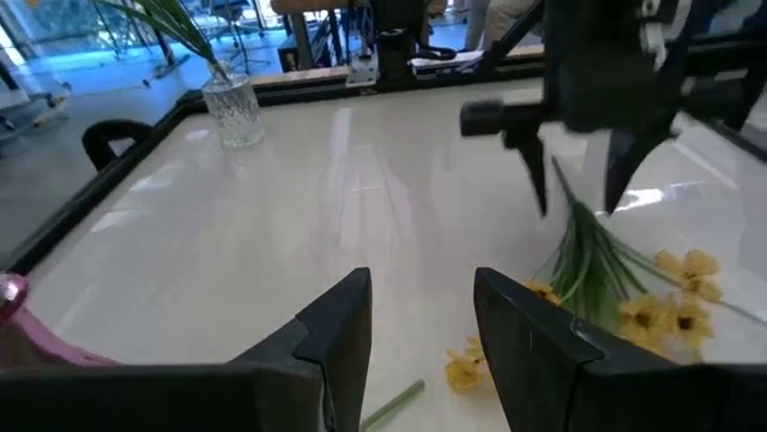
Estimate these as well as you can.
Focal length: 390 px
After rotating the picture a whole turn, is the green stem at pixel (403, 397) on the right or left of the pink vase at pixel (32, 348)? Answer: Right.
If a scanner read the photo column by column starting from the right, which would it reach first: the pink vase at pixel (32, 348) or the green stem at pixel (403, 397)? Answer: The green stem.
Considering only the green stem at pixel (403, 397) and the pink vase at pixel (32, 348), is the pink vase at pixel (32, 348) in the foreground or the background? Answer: The foreground.
